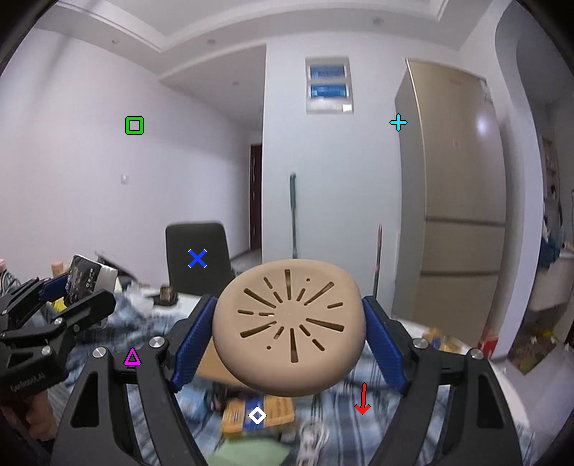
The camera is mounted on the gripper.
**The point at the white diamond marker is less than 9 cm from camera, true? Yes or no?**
no

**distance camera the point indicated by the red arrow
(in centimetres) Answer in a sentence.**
The point indicated by the red arrow has a depth from the camera of 21.8 cm.

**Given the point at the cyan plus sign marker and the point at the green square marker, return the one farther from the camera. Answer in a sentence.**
Of the point at the cyan plus sign marker and the point at the green square marker, the one with the larger depth is the point at the green square marker.

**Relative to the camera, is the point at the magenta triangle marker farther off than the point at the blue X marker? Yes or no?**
no

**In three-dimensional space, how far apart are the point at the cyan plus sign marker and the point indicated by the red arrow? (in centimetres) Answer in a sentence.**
Measured point to point, the point at the cyan plus sign marker and the point indicated by the red arrow are 149.7 cm apart.

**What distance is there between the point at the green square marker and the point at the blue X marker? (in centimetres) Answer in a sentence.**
The point at the green square marker and the point at the blue X marker sit about 156.1 cm from each other.

